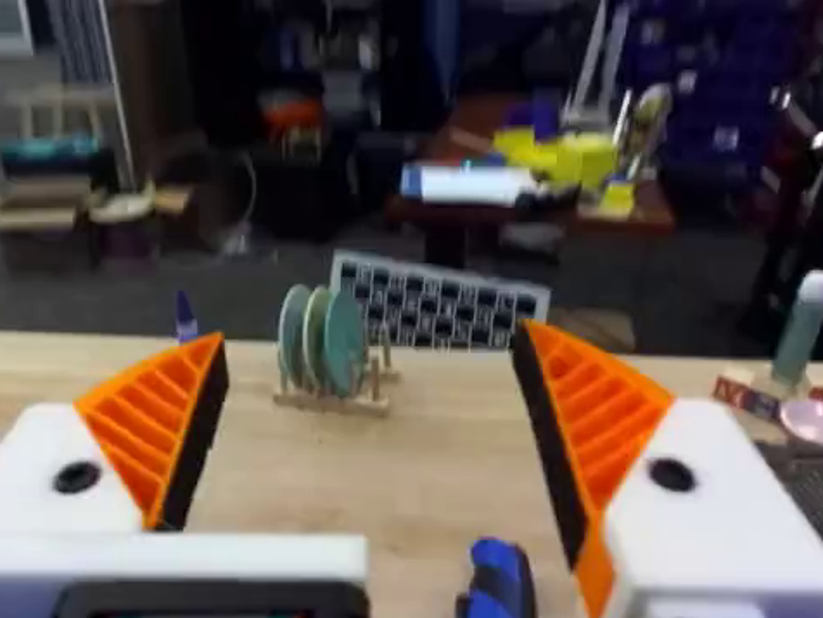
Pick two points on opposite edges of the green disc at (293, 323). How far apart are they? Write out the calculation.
Physical size ≈ 9.8 cm
Edges: (289, 377), (296, 286)
Size in pixels = √((296 - 289)² + (377 - 286)²) = 91 px
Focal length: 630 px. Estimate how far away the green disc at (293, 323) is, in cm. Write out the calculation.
Depth = focal length · physical size / size in pixels = 630 · 9.8 / 91 = 67.8 cm
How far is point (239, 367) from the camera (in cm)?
76.0
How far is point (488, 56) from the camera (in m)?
3.598
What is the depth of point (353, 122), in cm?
403.1
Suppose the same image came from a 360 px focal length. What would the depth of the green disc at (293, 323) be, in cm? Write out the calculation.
Depth = focal length · physical size / size in pixels = 360 · 9.8 / 91 = 38.8 cm
